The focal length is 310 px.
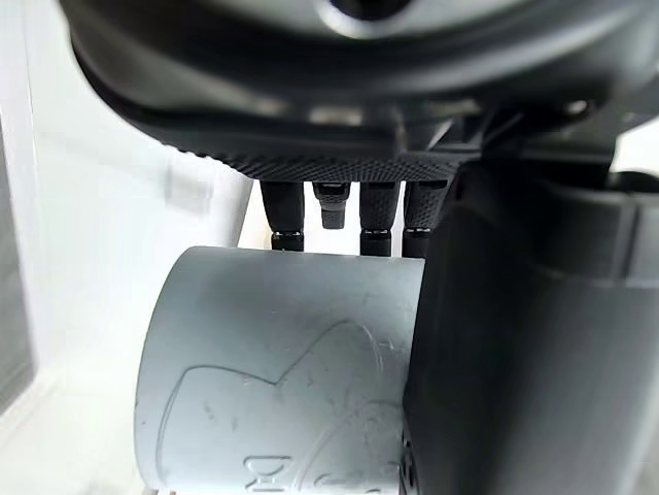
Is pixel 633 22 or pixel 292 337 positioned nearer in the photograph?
pixel 633 22

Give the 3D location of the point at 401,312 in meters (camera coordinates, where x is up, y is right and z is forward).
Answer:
(-0.013, 0.015, 0.081)

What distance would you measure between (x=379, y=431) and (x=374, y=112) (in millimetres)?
68

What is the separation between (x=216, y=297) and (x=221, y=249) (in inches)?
0.81

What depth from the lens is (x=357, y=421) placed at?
7.3 centimetres

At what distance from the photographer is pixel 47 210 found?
672mm

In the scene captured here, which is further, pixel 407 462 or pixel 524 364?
pixel 407 462

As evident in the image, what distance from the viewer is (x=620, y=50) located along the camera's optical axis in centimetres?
4.1

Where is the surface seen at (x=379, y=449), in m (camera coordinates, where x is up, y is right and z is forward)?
(-0.044, 0.008, 0.072)

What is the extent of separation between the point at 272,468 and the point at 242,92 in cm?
8.0

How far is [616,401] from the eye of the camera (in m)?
0.039

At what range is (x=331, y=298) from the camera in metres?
0.085

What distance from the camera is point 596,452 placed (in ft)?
0.134

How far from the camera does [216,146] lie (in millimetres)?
61

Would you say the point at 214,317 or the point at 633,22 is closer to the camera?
the point at 633,22

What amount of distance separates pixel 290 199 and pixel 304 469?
0.090m

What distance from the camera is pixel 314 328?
0.081 metres

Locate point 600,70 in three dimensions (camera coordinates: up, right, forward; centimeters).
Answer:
(2.7, 3.6, 4.3)

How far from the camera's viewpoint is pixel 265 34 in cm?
4.2

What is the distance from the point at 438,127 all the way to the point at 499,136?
1.1 cm

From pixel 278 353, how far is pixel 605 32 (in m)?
0.083
